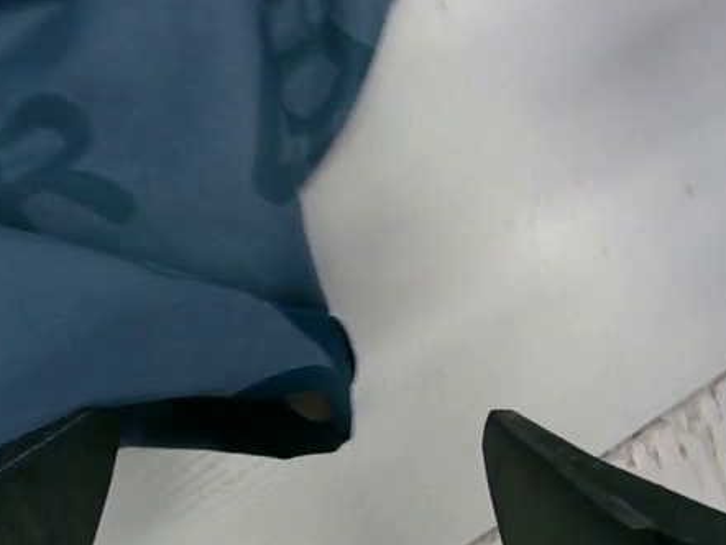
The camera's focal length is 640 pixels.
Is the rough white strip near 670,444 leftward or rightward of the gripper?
Right.
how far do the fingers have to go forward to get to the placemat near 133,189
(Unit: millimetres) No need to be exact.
97 mm.
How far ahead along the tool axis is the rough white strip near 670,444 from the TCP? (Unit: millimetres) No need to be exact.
82 mm.
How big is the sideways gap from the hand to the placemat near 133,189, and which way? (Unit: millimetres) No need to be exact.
59 mm left.
